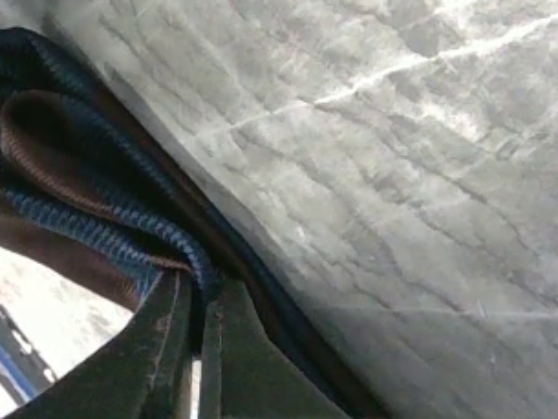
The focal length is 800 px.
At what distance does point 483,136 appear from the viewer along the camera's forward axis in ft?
0.291

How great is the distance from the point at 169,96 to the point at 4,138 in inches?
1.24

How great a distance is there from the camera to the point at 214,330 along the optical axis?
109 mm

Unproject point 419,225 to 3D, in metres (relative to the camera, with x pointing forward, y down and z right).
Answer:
(0.106, 0.002, 0.018)

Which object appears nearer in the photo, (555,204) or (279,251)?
(555,204)

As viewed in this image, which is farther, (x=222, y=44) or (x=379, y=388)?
(x=379, y=388)

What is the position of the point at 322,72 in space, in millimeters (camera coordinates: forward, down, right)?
(102, -18, 5)

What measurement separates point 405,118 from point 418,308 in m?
0.033

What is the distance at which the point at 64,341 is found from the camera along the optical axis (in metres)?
0.294

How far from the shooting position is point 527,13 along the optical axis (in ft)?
0.249

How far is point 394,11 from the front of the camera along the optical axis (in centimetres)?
8.7

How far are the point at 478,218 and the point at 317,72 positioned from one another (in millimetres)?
27

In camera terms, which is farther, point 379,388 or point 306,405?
point 379,388

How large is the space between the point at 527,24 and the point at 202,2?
0.051 m

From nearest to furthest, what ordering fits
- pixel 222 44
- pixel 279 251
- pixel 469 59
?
pixel 469 59 → pixel 222 44 → pixel 279 251

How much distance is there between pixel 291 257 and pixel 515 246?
4.7 cm

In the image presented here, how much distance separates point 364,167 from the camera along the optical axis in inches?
4.19

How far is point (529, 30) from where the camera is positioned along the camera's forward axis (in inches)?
3.02

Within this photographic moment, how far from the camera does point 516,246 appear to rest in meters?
0.095

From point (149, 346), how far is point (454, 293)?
41 mm

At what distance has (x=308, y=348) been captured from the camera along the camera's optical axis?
5.61 inches

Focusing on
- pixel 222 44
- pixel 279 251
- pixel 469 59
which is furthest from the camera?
pixel 279 251

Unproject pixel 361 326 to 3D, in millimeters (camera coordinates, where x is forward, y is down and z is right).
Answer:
(131, 19, 13)
